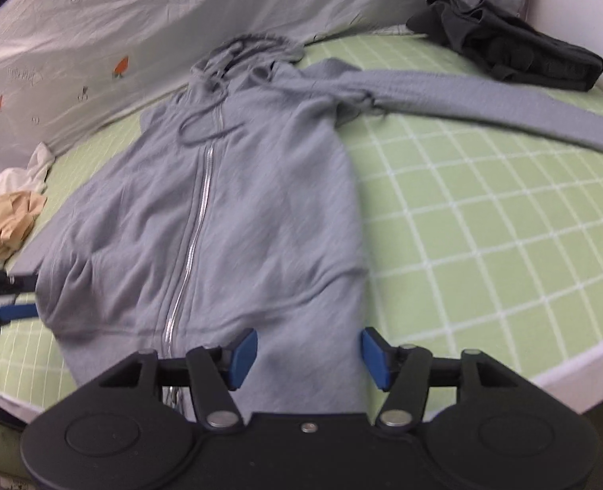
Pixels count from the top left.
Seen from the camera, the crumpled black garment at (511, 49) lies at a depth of 10.5 inches.
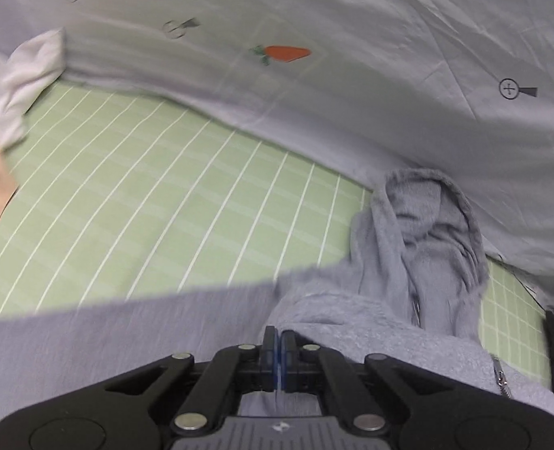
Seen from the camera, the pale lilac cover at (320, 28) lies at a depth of 11.2 inches.
